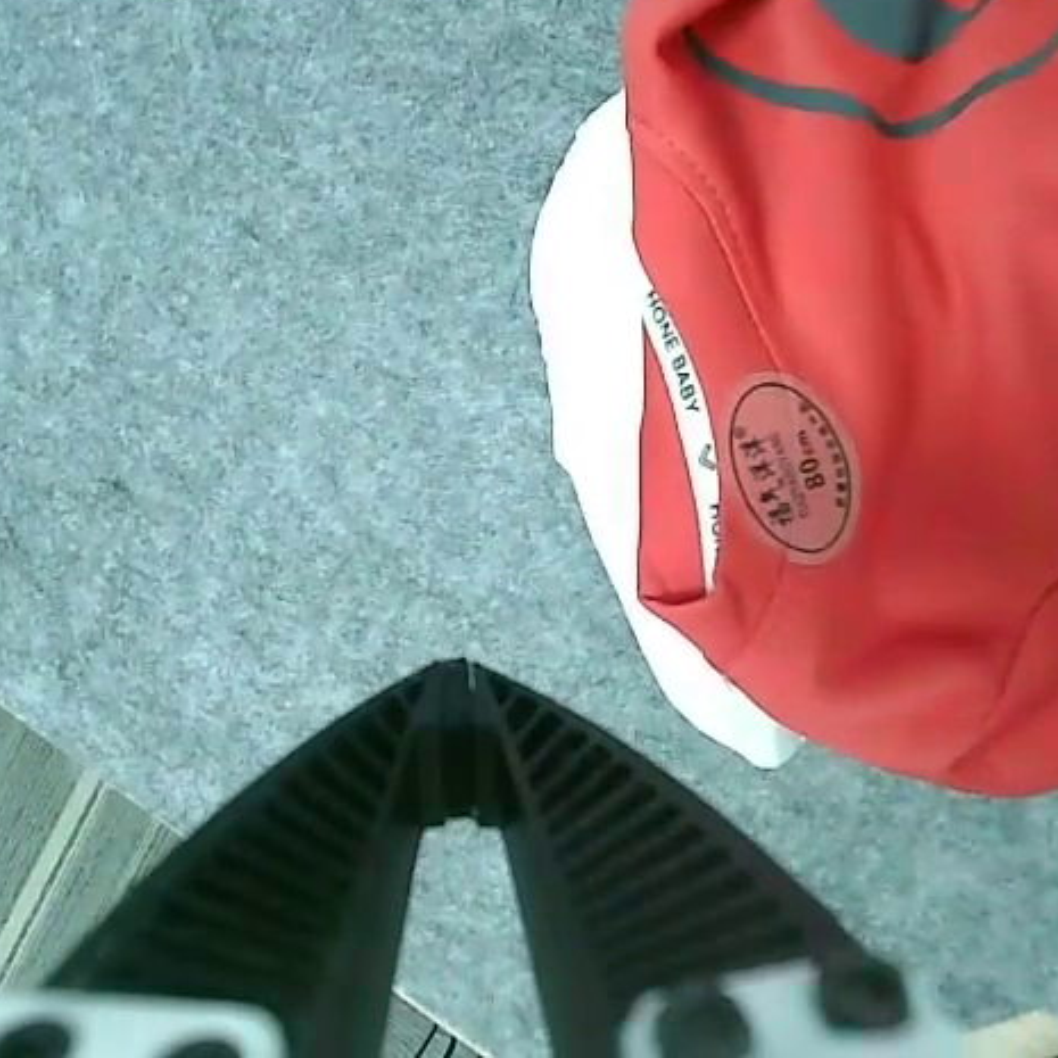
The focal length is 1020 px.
<question>For a robot that picked up the white garment at (588, 278), which way would it carry it to reach the round size sticker, left or right in the frame?
1: left
2: right</question>
<answer>2</answer>
<question>is the round size sticker more than 0.011 m across
1: Yes
2: No</question>
<answer>1</answer>
<question>In the picture, does the path from the round size sticker to the white garment at (588, 278) go down or up?
1: down
2: up</question>
<answer>2</answer>
